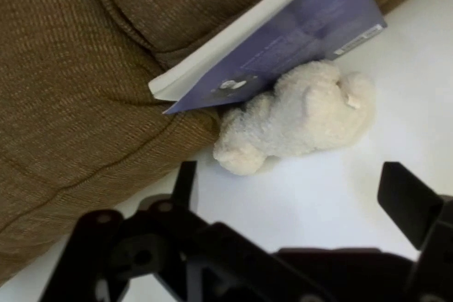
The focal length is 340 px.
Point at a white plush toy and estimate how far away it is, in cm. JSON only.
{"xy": [295, 112], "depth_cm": 31.3}
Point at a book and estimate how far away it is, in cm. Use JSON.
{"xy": [295, 39], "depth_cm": 25.9}
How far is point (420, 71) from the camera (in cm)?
35.1
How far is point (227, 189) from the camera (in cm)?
43.6
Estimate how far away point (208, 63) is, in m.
0.23
